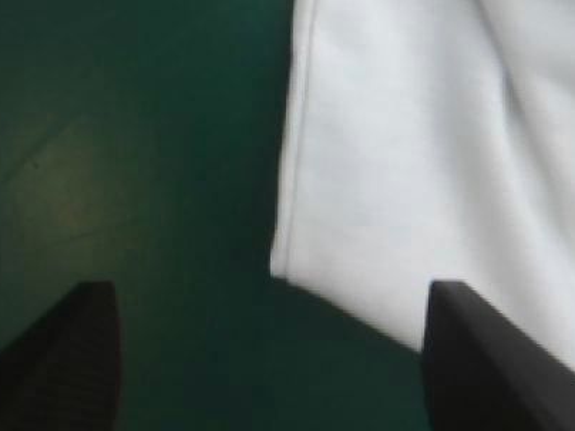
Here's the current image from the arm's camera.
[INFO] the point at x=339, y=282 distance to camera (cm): 20.5
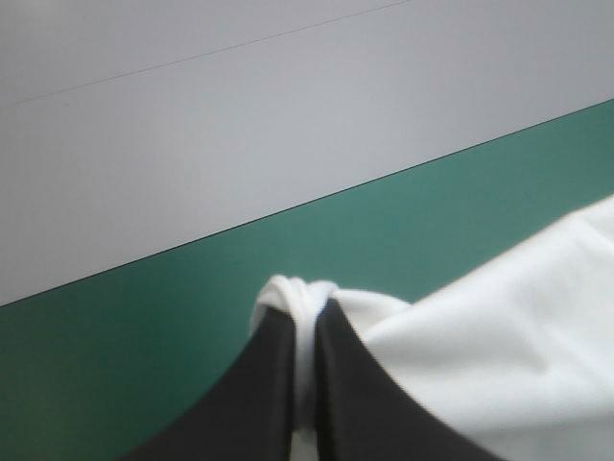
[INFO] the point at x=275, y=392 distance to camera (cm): 7.6
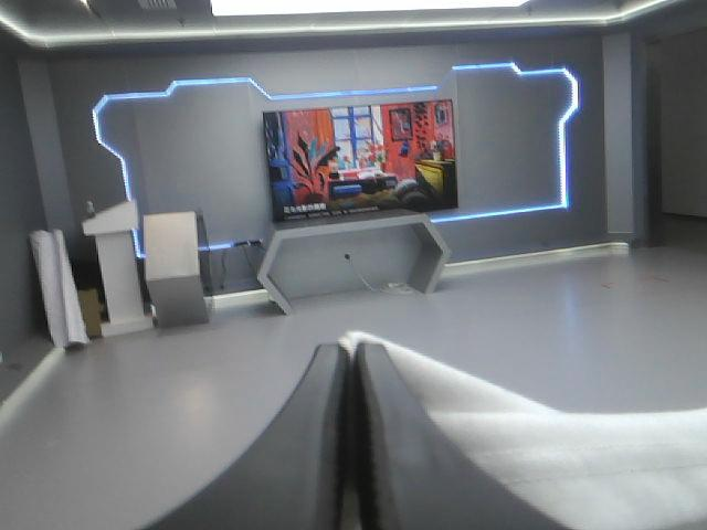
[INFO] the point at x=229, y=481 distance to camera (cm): 7.2
